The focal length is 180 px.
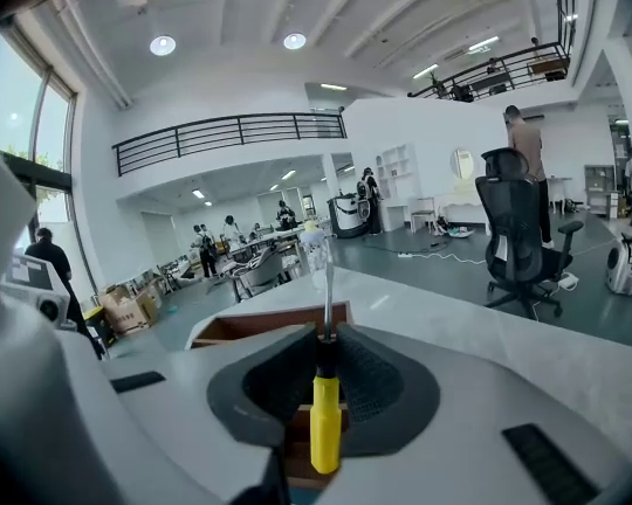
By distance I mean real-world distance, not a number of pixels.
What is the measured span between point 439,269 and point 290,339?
7.436ft

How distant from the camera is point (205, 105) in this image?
2.839 m

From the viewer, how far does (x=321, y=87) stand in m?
3.924

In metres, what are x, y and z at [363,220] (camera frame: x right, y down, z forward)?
(1.105, -0.746, 3.963)

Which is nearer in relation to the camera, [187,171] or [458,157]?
[458,157]

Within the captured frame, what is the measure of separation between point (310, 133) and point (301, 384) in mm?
5098

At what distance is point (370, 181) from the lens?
3657 mm

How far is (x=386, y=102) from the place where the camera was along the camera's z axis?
303.6 centimetres

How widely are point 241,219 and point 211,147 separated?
2.069m

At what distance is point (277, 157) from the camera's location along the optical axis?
12.427 feet

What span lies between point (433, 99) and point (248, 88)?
163.62 inches

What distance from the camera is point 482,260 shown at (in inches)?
63.25

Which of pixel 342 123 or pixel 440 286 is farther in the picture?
pixel 342 123

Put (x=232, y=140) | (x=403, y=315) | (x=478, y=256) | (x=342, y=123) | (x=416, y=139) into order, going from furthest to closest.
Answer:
(x=342, y=123) > (x=232, y=140) > (x=416, y=139) > (x=478, y=256) > (x=403, y=315)

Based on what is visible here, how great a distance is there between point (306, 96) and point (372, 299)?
17.784 feet

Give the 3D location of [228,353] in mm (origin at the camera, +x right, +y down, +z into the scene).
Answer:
(-36, 42, 65)

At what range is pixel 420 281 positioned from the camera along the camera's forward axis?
1.739 m

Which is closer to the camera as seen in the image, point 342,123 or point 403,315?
point 403,315

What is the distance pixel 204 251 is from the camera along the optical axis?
12.685 feet

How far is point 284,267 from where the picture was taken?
6.301ft

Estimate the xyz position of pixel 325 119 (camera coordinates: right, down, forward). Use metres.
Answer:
(0.245, -3.784, 4.230)

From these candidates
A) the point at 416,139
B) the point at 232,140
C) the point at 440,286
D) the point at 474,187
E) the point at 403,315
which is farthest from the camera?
the point at 232,140

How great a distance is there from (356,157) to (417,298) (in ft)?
16.155
